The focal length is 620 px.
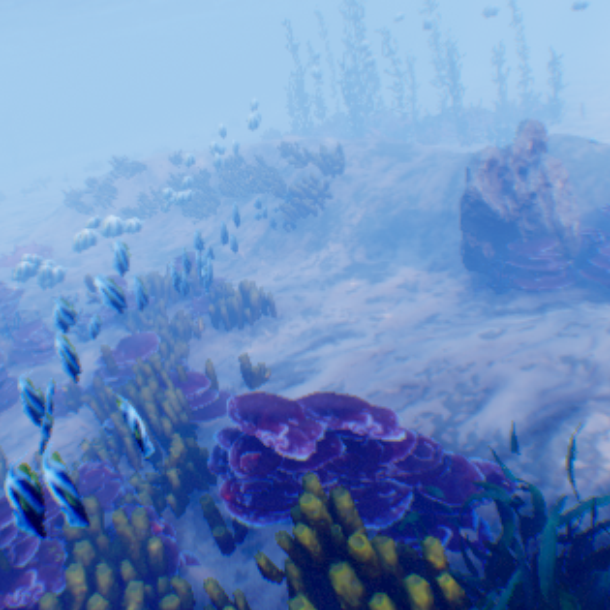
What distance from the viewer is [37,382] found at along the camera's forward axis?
1209cm

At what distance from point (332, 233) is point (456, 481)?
1147cm

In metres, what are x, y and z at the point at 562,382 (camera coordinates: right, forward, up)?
(2.57, 6.85, -0.71)

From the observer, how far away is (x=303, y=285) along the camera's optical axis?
47.9 ft

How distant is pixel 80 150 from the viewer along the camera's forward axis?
6299 centimetres

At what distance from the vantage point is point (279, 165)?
67.4 feet

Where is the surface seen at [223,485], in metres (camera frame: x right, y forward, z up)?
(-0.76, 5.80, -1.55)

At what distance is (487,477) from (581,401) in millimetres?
1328

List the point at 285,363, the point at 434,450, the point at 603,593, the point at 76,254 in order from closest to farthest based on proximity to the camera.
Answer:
the point at 603,593
the point at 434,450
the point at 285,363
the point at 76,254

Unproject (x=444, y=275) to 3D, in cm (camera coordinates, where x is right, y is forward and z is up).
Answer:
(290, 1370, 74)

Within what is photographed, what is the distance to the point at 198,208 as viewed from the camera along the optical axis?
69.3ft

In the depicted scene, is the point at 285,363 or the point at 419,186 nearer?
the point at 285,363

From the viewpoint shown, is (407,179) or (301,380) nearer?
(301,380)

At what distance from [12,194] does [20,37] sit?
103 feet

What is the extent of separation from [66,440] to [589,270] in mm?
9666

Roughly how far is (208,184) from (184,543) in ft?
53.5

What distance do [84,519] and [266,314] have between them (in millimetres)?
9466

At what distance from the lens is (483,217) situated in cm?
1245

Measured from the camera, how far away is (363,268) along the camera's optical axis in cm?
1501

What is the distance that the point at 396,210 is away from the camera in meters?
16.5

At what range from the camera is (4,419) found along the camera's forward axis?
10.9 meters

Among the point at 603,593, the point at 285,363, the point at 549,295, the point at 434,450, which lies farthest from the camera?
the point at 549,295

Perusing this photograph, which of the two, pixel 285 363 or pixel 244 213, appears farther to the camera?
pixel 244 213
